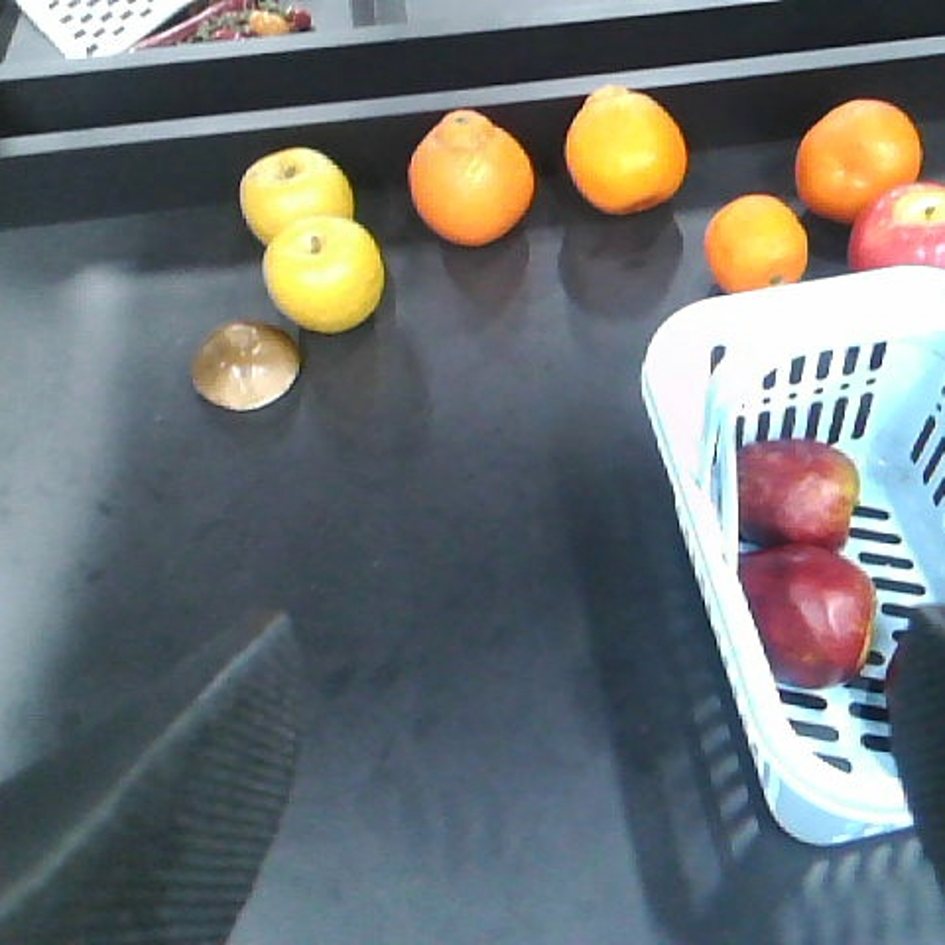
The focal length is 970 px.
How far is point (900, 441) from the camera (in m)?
0.61
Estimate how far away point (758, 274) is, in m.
0.69
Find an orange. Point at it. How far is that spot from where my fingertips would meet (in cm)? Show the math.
Where the fingertips would meet: at (605, 674), depth ≈ 12.0 cm
Orange: at (471, 172), depth ≈ 71.3 cm
Ahead = object depth − fingertip depth = 71.3 − 12.0 = 59.3 cm
Right of the fingertips ≈ -9.7 cm
Down from the fingertips ≈ -21.9 cm
Straight-line distance = √(ahead² + right² + down²) = √(59.3² + (-9.7)² + (-21.9)²) = 64.0 cm
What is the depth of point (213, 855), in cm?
8.3
